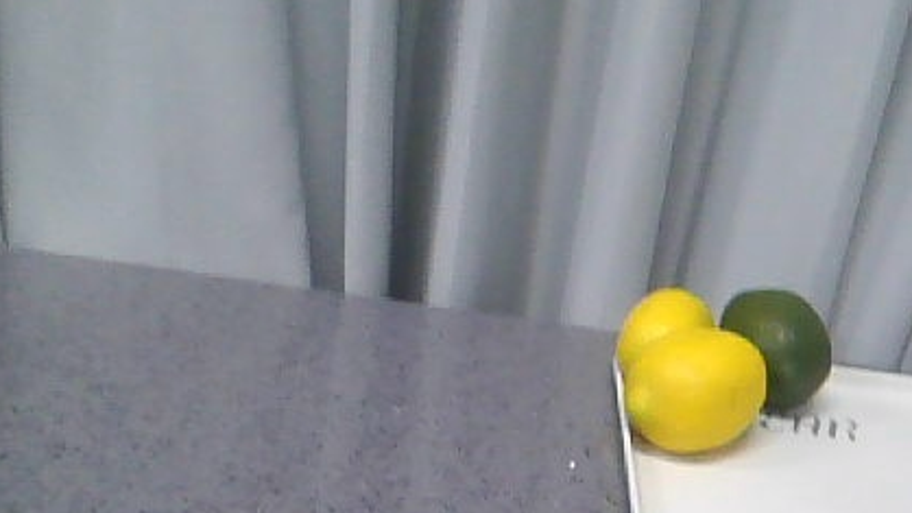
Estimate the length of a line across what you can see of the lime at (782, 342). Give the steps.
Actual size ≈ 6.9 cm
Opposite edges: (756, 291), (810, 396)
Apparent size = sqrt((810 - 756)^2 + (396 - 291)^2) = 118 px
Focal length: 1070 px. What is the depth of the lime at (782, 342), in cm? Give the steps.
Distance = focal length * actual size / apparent size = 1070 * 6.9 / 118 = 62.6 cm
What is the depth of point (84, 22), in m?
0.656
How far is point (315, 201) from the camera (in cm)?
70.9
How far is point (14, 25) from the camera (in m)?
0.660
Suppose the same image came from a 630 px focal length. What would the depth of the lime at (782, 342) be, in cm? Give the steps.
Distance = focal length * actual size / apparent size = 630 * 6.9 / 118 = 36.8 cm
